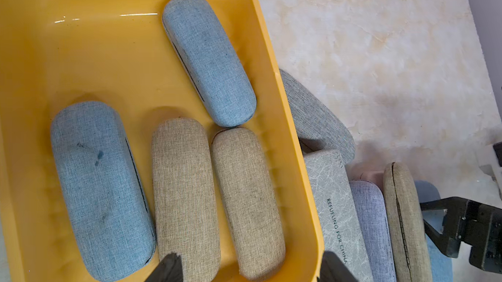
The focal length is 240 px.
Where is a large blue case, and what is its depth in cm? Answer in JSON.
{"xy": [100, 189], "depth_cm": 21.8}
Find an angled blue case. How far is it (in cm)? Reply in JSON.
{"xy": [208, 60], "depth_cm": 27.4}
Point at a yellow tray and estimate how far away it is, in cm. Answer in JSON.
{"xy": [9, 149], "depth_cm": 18.2}
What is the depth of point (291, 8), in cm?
38.6
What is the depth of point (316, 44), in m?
0.39
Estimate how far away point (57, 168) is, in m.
0.22
